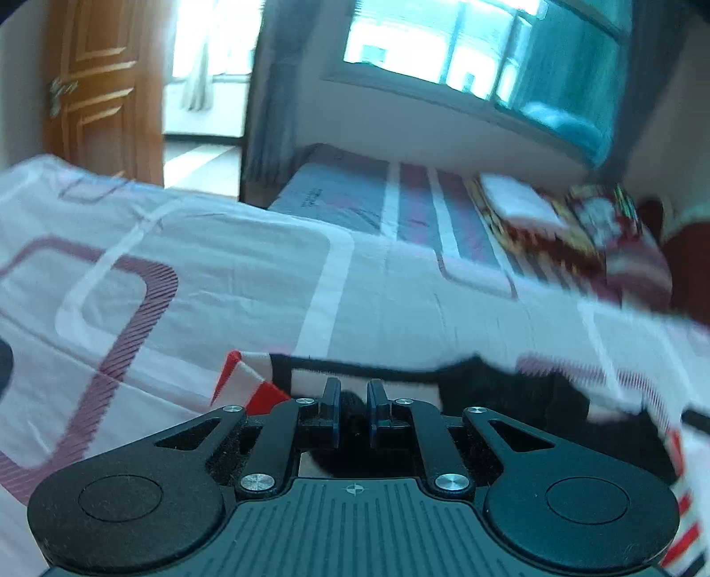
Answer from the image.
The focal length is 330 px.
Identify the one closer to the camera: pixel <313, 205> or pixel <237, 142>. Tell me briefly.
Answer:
Looks like pixel <313, 205>.
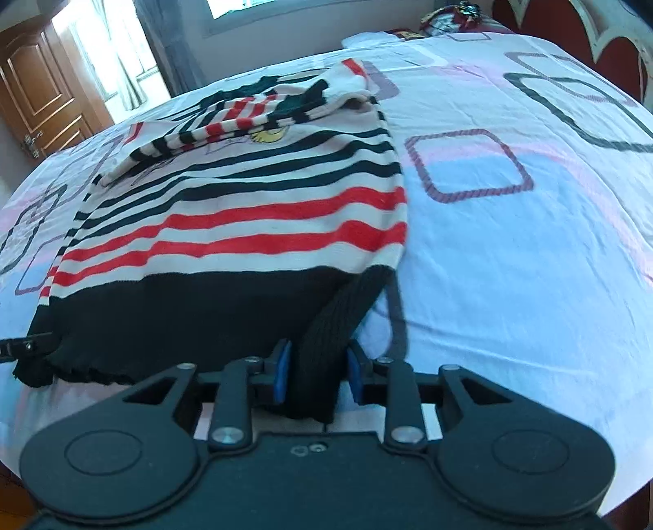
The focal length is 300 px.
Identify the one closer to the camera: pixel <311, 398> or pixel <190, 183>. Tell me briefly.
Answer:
Looks like pixel <311, 398>.
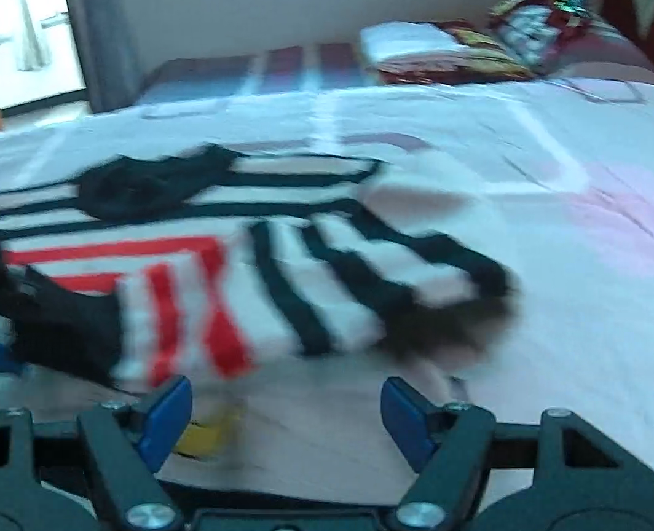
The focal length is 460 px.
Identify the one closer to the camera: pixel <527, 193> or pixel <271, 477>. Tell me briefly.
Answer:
Looks like pixel <271, 477>.
